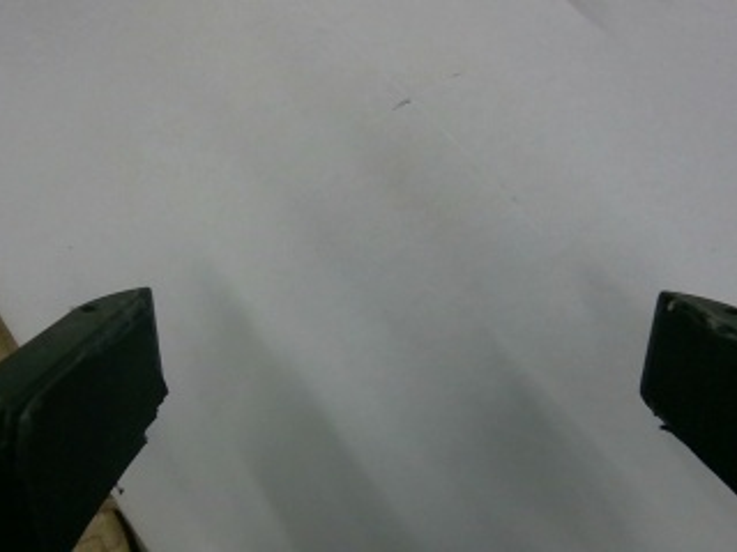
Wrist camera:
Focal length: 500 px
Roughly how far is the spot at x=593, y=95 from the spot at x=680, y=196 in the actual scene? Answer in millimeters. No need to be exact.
38 mm.
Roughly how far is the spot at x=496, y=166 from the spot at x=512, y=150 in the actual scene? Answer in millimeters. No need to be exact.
7 mm.
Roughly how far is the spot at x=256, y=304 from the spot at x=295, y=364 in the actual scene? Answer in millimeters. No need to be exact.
19 mm.
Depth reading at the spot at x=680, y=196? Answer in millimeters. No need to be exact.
139 mm.
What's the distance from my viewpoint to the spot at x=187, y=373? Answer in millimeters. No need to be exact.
127 mm.
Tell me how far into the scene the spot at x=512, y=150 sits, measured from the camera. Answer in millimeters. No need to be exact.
142 mm.
